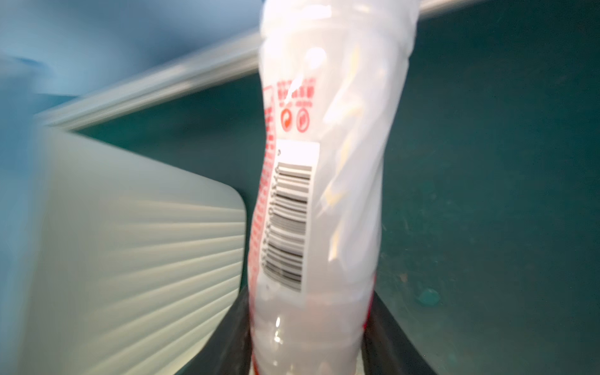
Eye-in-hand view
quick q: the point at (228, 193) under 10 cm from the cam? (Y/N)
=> N.
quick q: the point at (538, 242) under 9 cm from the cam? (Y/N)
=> N.
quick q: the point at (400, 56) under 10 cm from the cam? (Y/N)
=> Y.
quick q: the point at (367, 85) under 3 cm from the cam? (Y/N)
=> N.
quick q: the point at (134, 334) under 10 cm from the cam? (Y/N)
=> N.
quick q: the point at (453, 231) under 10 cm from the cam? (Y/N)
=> N.
